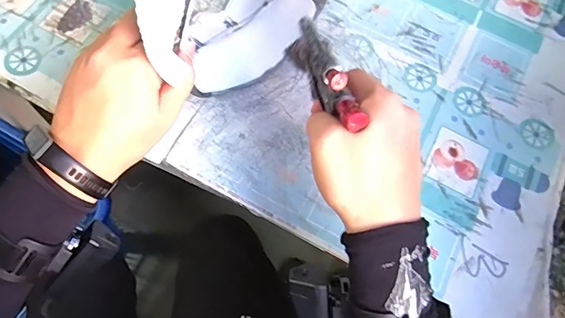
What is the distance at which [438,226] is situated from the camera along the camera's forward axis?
45.5 cm

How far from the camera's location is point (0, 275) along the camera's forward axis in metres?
0.292

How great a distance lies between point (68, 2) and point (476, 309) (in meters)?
0.582

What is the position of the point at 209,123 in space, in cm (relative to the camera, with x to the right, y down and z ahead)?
(-8.2, -4.0, 47.1)

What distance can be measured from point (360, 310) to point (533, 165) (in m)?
0.327

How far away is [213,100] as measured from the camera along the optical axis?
0.482m

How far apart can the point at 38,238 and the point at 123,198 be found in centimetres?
89.0

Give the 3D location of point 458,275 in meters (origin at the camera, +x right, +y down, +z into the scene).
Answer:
(0.179, 0.120, 0.438)

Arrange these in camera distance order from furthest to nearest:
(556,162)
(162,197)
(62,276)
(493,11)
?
1. (162,197)
2. (493,11)
3. (556,162)
4. (62,276)

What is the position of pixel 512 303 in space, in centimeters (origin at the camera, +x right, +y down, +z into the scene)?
(23.1, 14.6, 43.2)

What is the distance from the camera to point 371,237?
280mm

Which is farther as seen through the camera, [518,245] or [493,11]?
[493,11]

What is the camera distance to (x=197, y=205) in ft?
3.891

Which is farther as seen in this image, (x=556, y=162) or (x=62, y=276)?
(x=556, y=162)

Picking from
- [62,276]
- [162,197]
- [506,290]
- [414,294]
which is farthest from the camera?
[162,197]

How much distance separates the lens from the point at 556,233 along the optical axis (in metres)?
0.470

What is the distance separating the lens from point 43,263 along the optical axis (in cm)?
30.9

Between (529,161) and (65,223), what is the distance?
1.592 ft

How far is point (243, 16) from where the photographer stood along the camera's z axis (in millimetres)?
514

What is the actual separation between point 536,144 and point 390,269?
0.336 metres

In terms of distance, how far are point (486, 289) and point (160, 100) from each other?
14.46 inches

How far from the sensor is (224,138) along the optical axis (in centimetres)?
46.8

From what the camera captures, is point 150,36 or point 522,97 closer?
point 150,36
